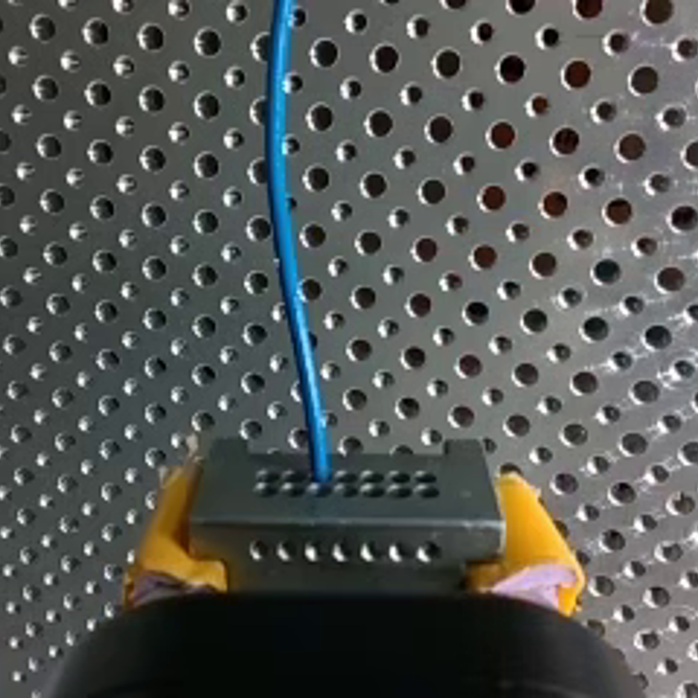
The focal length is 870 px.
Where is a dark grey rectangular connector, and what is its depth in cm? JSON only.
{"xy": [385, 530], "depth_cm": 11.2}
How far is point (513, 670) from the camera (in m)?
0.08
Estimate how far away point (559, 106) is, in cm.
27.6
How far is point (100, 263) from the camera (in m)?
0.33
